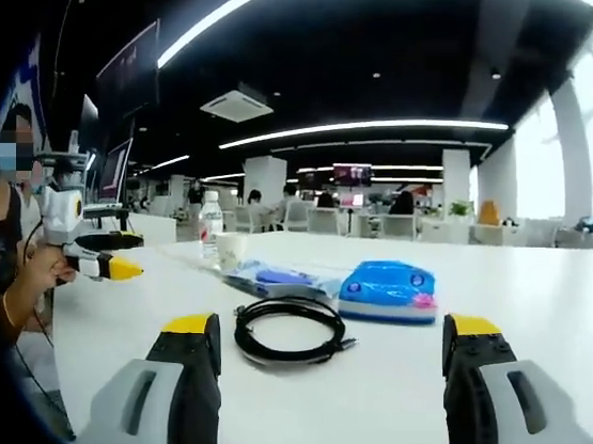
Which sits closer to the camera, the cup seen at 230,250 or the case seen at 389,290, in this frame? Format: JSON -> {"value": "case"}
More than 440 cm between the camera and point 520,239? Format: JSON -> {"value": false}
